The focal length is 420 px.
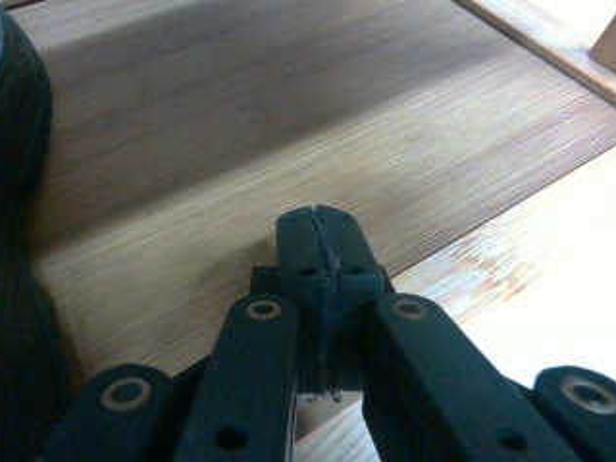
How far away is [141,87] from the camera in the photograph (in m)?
0.153

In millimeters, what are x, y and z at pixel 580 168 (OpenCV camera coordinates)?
(91, -21, 148)

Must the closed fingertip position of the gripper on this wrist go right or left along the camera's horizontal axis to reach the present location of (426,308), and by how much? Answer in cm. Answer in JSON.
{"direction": "right", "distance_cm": 2.0}

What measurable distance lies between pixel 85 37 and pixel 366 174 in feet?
0.437

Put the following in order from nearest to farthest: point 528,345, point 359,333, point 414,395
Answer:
point 414,395, point 359,333, point 528,345

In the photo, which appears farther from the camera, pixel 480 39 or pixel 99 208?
pixel 480 39

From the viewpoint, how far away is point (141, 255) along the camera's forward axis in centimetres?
11.5

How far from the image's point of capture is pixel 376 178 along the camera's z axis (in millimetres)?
135

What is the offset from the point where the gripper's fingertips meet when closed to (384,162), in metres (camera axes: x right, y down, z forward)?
(0.024, -0.030, 0.025)

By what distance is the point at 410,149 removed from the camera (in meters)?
0.143

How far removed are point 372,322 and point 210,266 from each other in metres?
0.057

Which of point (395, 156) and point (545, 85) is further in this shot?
point (545, 85)

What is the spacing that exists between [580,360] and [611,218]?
0.051 metres

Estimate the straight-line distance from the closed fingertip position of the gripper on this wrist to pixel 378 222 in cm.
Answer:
2.6

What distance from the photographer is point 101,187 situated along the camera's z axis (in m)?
0.127

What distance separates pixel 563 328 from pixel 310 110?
10.2 cm

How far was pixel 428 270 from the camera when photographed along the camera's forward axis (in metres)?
0.122

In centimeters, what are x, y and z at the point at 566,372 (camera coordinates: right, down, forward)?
(3.5, 1.9, 6.0)

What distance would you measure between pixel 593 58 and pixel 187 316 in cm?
17.6

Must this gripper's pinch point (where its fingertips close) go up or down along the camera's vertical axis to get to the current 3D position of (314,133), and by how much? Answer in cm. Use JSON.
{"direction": "up", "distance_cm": 4.1}

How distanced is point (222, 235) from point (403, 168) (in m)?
0.062

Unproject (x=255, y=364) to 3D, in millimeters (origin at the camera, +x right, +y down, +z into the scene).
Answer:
(-7, 19, 58)

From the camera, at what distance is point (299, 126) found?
0.146 m

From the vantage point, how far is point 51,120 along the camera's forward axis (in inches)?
5.61

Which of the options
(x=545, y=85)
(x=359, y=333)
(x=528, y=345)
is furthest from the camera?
(x=545, y=85)

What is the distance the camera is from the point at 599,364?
0.112m

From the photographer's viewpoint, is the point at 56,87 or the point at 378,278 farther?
the point at 56,87
